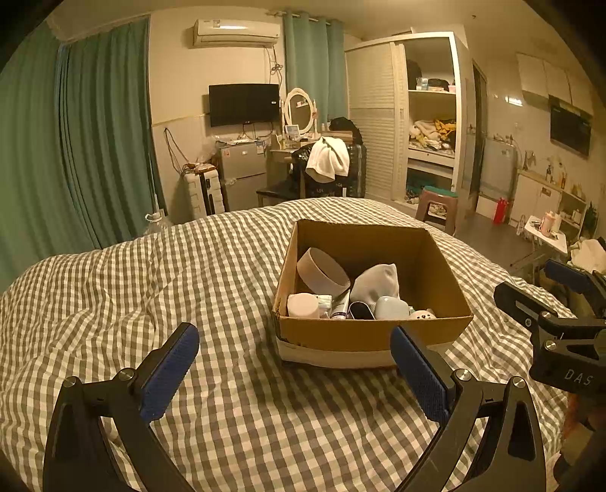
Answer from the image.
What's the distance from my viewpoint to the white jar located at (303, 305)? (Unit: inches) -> 9.2
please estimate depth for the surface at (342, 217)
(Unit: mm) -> 631
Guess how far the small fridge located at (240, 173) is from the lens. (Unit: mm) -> 1906
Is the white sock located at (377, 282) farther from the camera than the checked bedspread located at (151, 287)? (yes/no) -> No
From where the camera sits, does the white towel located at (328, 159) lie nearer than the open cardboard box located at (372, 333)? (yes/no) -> No
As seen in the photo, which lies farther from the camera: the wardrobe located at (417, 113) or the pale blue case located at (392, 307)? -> wardrobe
